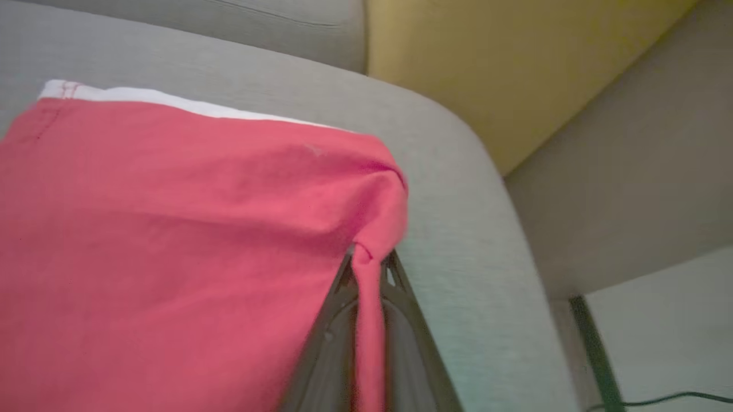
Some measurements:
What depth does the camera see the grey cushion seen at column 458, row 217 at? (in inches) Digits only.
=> 9.1
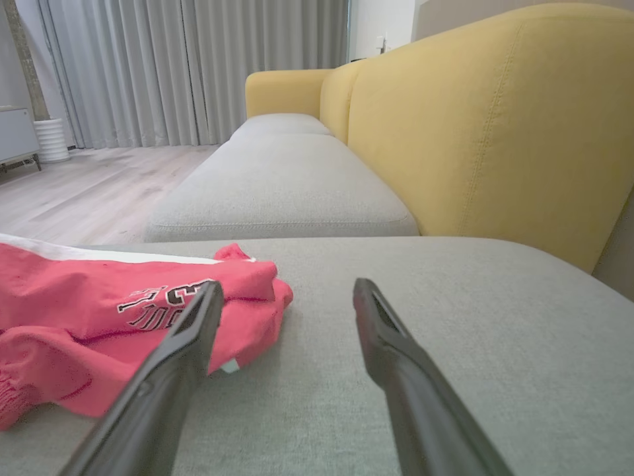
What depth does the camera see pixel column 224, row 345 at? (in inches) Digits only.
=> 7.6
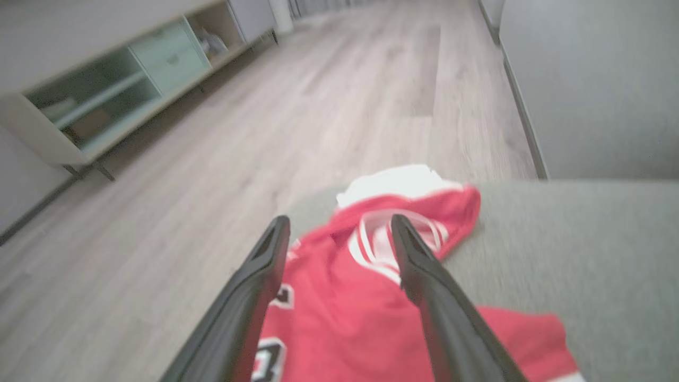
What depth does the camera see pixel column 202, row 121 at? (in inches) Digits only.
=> 60.7
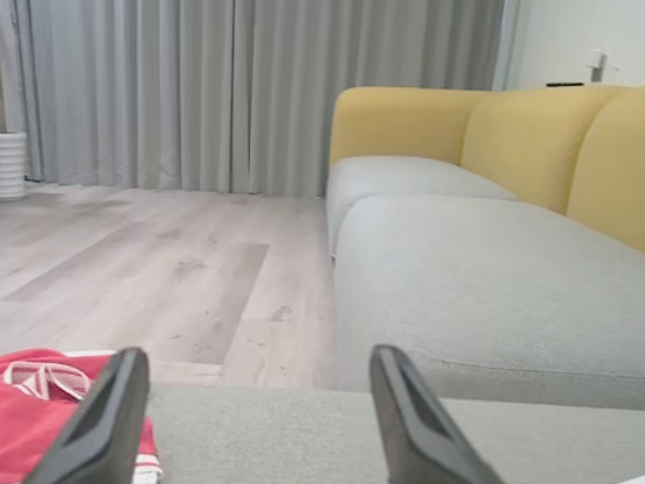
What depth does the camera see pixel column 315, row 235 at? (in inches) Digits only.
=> 104.5
